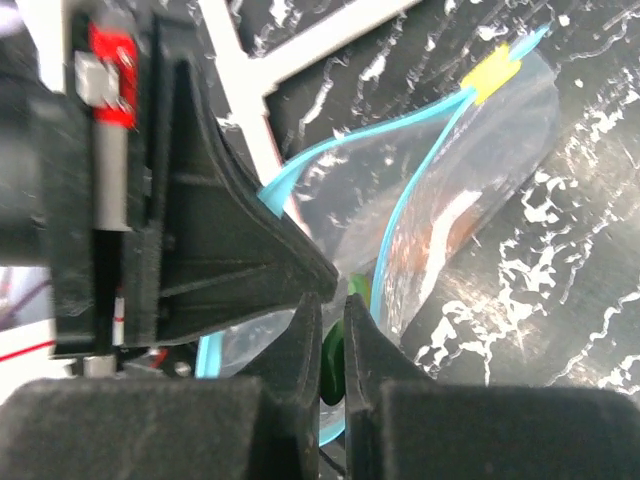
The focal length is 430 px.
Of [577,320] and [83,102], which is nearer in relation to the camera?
[83,102]

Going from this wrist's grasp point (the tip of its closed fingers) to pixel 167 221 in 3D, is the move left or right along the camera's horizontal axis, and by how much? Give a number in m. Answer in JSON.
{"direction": "left", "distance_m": 0.053}

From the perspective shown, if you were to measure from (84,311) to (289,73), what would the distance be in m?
0.355

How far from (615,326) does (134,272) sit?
0.353 meters

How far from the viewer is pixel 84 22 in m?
0.092

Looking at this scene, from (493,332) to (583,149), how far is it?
167mm

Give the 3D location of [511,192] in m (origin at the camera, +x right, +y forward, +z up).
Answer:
(0.160, 0.353, 0.039)

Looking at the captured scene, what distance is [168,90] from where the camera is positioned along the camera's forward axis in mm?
107

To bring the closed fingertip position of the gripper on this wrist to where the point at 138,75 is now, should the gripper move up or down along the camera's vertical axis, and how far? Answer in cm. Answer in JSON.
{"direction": "up", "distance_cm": 5.7}

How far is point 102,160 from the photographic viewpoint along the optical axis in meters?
0.105

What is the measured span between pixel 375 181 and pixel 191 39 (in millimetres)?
313

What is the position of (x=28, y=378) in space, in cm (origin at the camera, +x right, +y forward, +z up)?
(-13.6, 20.7, -6.5)

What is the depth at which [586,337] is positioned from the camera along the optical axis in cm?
33.8

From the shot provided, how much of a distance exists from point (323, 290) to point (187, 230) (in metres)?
0.066

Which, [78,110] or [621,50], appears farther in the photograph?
[621,50]

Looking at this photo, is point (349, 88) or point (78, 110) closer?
point (78, 110)

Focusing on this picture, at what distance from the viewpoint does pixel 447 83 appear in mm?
367

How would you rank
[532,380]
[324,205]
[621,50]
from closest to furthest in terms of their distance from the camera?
[621,50] < [532,380] < [324,205]

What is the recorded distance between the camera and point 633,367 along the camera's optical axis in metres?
0.323

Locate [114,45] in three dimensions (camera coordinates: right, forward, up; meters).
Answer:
(-0.043, 0.092, 0.040)

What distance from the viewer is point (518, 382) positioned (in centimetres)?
36.7

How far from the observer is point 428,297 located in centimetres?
39.9

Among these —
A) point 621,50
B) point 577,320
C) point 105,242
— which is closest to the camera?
point 105,242

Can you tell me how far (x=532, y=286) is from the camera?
13.90 inches

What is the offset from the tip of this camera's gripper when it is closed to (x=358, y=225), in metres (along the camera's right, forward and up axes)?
(0.033, 0.274, 0.035)

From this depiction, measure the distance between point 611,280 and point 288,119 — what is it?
0.327m

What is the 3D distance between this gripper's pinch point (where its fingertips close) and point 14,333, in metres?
0.162
